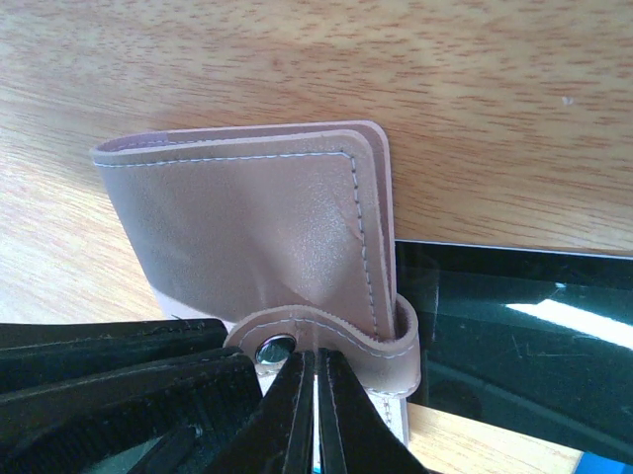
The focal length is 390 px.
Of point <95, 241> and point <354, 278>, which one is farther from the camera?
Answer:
Point <95, 241>
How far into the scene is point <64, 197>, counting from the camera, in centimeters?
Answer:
14.4 cm
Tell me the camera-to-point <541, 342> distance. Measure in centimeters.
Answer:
8.5 cm
